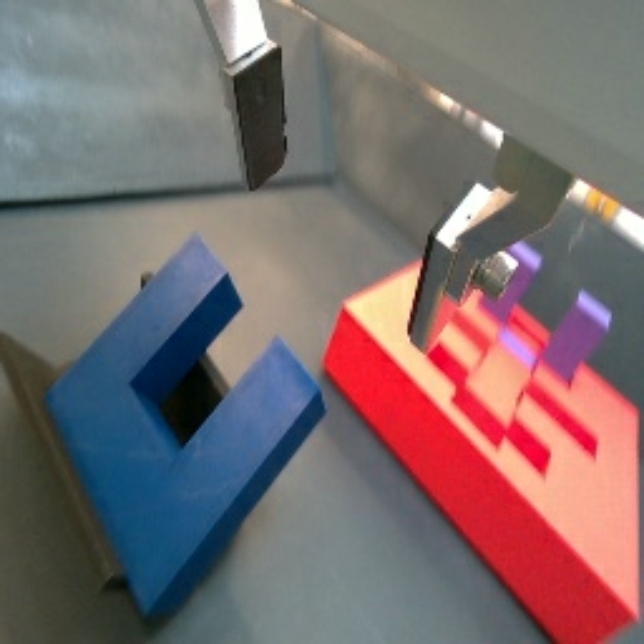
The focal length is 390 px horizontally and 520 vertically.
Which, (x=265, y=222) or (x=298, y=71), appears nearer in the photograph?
(x=265, y=222)

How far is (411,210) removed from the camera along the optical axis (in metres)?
0.577

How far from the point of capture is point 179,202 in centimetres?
41.6

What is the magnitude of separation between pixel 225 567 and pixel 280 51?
0.188m

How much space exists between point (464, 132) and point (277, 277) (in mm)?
311

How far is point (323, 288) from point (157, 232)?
17.0 cm

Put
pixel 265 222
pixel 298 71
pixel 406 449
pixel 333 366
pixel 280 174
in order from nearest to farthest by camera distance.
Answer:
pixel 406 449 → pixel 333 366 → pixel 265 222 → pixel 280 174 → pixel 298 71

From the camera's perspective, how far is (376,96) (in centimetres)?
58.5

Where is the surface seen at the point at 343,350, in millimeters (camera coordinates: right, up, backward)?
(23, -18, -317)

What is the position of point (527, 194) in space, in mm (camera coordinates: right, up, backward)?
(50, 22, -91)

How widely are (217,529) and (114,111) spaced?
13.33 inches

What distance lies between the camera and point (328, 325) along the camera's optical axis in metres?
0.382

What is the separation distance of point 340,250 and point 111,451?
1.162 ft

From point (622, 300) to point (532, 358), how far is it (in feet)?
0.455

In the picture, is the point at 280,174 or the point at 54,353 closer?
the point at 54,353

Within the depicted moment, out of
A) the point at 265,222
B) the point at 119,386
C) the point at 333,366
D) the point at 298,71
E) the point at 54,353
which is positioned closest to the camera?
the point at 119,386

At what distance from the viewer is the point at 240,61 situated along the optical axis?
0.136 metres

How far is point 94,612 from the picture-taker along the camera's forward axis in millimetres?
175

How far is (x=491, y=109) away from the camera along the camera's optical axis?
67 millimetres

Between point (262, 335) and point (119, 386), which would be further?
point (262, 335)

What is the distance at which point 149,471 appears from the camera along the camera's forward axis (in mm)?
174

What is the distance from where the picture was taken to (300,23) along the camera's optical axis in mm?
602

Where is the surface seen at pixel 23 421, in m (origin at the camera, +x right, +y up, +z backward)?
(-0.161, -0.042, -0.215)
